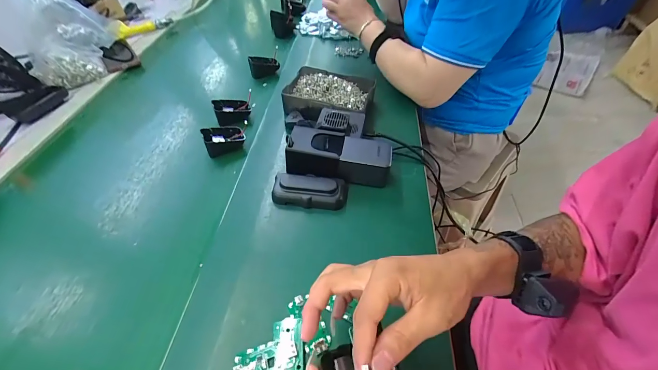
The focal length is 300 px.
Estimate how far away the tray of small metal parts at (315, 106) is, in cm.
58.4
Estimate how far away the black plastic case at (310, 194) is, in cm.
44.0
